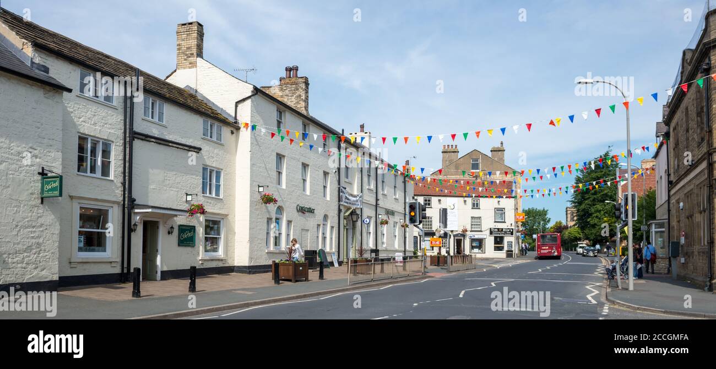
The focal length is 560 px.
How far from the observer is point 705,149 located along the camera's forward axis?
19.8m

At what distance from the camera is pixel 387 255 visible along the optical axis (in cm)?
4319

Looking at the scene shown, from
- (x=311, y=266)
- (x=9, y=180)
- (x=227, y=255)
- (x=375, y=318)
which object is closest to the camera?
(x=375, y=318)

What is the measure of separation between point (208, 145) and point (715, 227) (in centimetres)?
1925

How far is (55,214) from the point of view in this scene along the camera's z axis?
15570 millimetres

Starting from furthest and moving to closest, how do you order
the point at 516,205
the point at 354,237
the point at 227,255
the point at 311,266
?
1. the point at 516,205
2. the point at 354,237
3. the point at 311,266
4. the point at 227,255

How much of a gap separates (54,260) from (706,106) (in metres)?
21.1

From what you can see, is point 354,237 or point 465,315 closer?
point 465,315

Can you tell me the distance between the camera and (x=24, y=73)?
1480 centimetres

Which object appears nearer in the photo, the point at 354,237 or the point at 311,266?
the point at 311,266

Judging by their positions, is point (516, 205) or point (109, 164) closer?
point (109, 164)

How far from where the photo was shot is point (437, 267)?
3688cm

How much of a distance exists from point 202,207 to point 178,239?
1533 mm

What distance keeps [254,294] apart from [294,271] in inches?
198

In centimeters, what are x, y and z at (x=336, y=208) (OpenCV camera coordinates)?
(-133, 147, 3462)

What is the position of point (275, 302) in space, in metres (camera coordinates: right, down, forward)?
(-2.35, 3.33, 15.98)

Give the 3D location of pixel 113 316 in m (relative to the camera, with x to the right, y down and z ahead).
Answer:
(-5.17, 2.80, 11.91)

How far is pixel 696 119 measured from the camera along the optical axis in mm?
21062

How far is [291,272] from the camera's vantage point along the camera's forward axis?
22.0 metres

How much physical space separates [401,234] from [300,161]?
18.6 m

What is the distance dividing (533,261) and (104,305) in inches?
1841

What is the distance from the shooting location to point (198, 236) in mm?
23203

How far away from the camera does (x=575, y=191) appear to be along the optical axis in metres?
79.4
